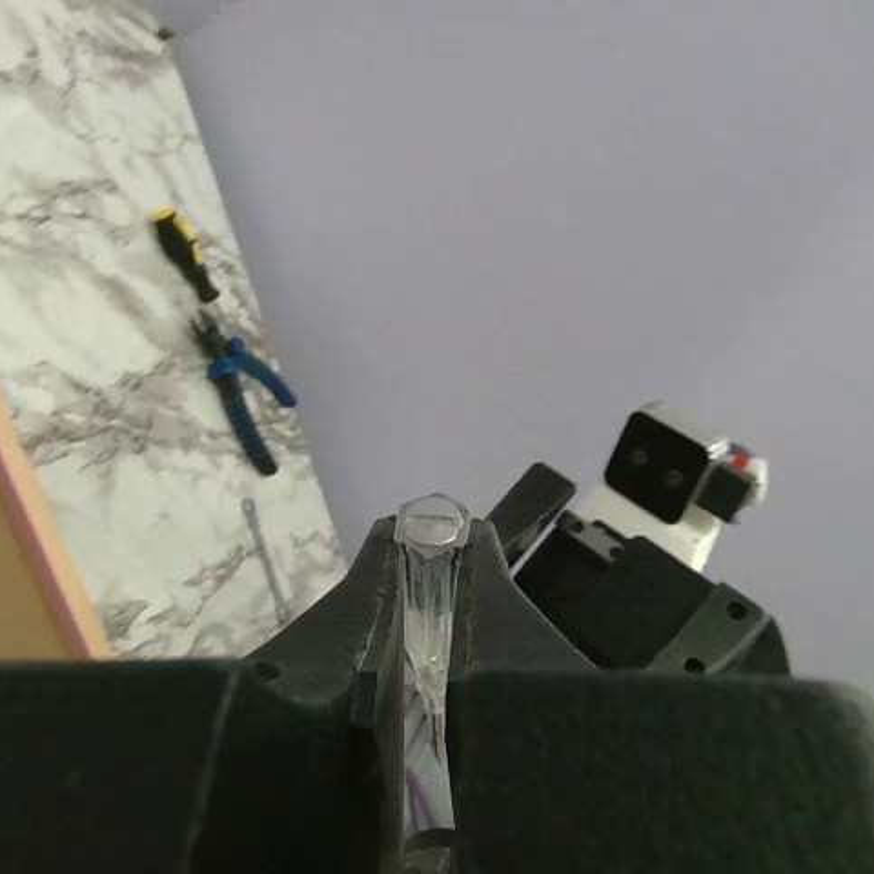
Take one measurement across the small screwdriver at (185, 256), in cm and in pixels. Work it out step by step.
Physical size ~ 8.4 cm
Opposite edges: (162, 210), (209, 303)
Size in the image = sqrt((209 - 162)**2 + (303 - 210)**2) = 104 px
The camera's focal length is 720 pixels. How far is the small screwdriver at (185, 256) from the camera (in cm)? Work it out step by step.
Distance = focal length * physical size / size in the image = 720 * 8.4 / 104 = 58.2 cm
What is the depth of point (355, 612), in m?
0.094
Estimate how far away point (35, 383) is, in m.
0.427
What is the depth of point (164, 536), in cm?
49.6
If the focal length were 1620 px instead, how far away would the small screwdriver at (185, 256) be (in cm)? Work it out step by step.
Distance = focal length * physical size / size in the image = 1620 * 8.4 / 104 = 130.8 cm
